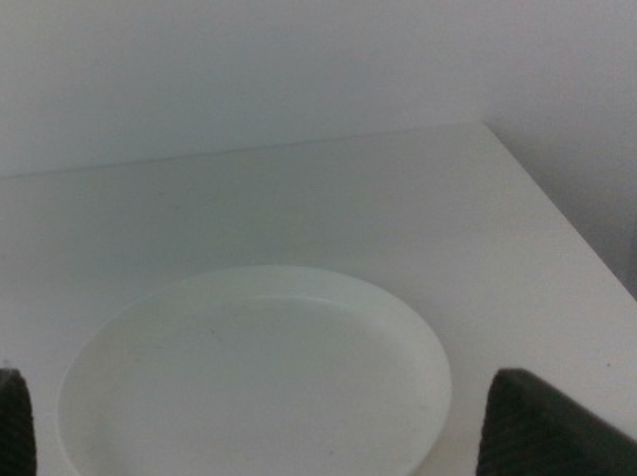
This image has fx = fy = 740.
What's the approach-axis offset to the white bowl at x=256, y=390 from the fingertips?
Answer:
21.6 cm more.
